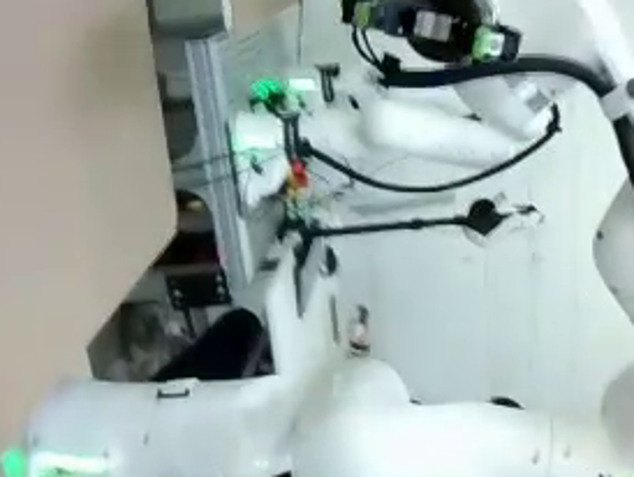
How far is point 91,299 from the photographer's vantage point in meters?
0.765

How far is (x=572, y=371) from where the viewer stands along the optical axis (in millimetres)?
3468

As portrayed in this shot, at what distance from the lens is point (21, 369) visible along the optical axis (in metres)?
0.603

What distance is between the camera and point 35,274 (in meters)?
0.647

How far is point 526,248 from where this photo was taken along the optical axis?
3373mm

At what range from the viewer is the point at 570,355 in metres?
3.453

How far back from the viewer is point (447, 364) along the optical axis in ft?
11.666

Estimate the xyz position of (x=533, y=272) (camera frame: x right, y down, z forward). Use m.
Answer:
(0.901, 0.134, 3.394)

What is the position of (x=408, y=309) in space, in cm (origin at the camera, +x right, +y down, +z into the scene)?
(39.0, 29.8, 352.6)

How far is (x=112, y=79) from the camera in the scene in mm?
891

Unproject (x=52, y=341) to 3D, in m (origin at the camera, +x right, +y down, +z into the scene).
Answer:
(-0.219, 0.083, 0.661)

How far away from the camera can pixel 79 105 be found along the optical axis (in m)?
0.786

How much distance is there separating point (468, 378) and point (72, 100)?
118.97 inches
